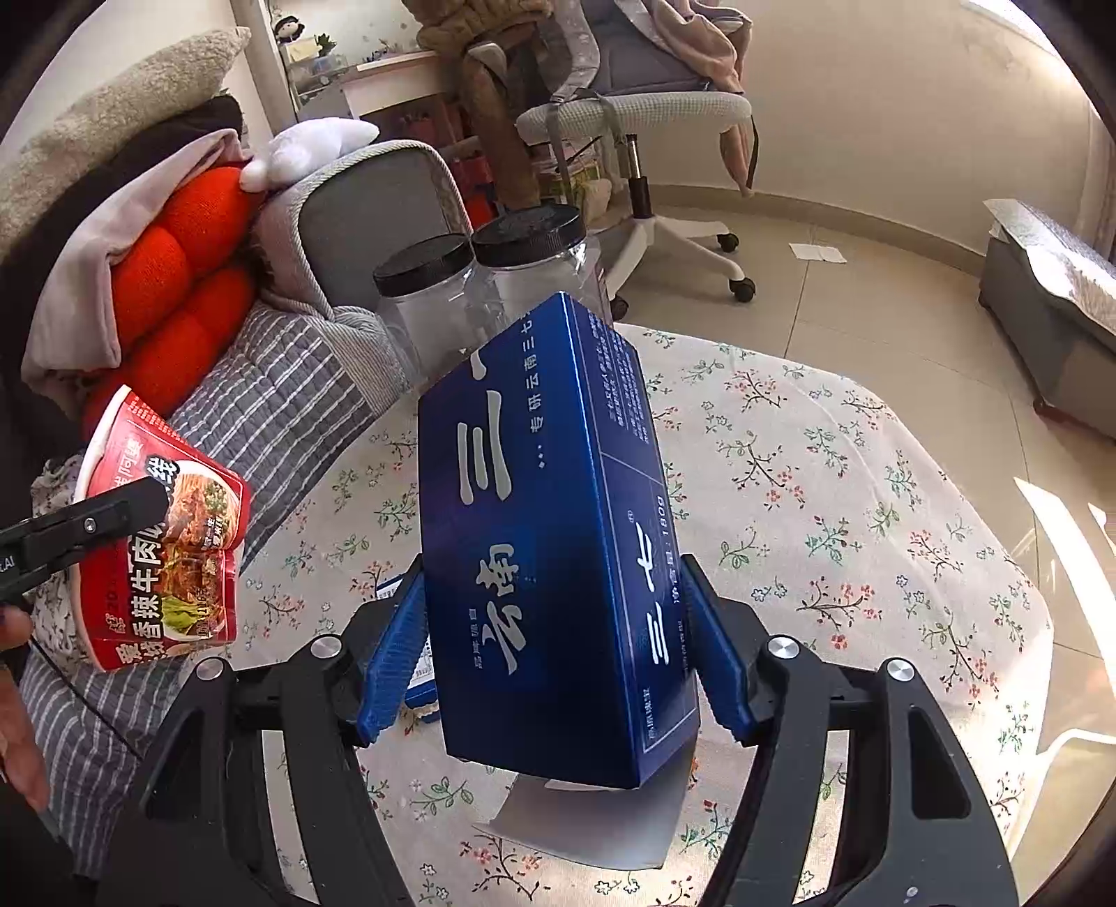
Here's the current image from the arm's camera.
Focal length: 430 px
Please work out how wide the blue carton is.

Best guess: 6 cm.

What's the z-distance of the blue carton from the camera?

The camera is 8 cm from the blue carton.

